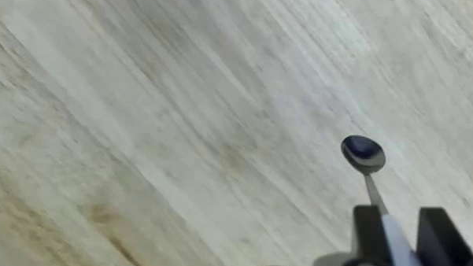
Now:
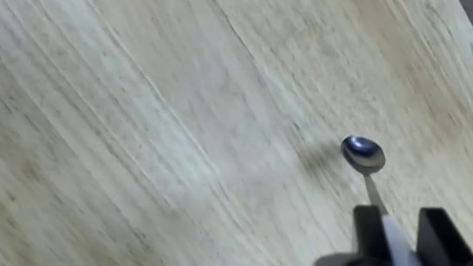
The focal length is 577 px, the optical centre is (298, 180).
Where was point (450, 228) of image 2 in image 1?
on the gripper
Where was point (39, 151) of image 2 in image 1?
[273, 40]
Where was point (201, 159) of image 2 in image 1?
[366, 40]
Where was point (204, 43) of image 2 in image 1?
out of view
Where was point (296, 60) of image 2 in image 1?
out of view
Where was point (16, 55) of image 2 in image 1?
out of view
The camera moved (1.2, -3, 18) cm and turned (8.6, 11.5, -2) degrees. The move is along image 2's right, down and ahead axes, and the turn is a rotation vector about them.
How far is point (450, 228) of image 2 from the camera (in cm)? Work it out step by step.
Same point in image 1: it moves with the camera, so can't triangulate
Depth ≈ 15.2 cm
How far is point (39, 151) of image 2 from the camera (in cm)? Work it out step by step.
Same point in image 1: (273, 40)
Lens distortion: small
Corrected for the turn = (273, 40) rotated by (-8.6, -11.5, 2) degrees = (160, 124)
Disparity in x = 160 - 39 = 121 px
Pixels from centre = 160 - 298 = -138 px
Depth = (focal length * move right - pixels from centre * move ahead) / disparity = (577 * 1.2 - (-138) * 18) / 121 = (692.4 - (-2484)) / 121 = 3176.4 / 121 = 26.3 cm
